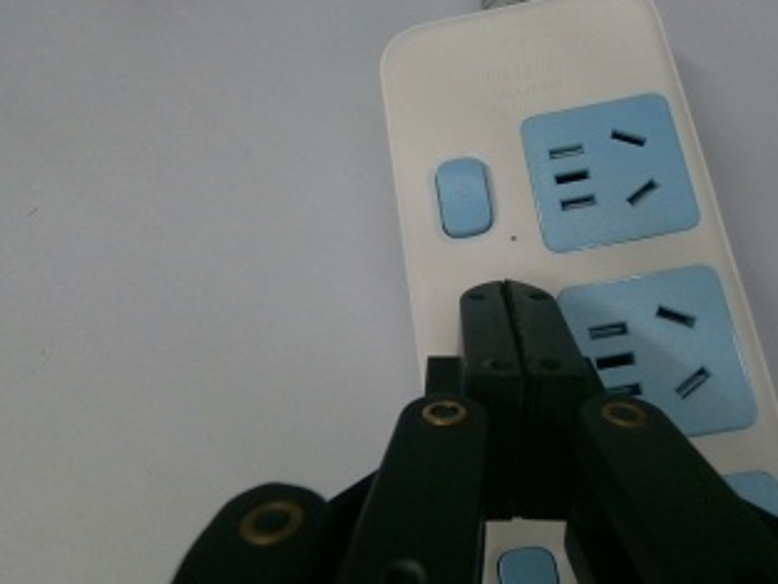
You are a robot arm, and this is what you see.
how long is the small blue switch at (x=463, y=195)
1.8 centimeters
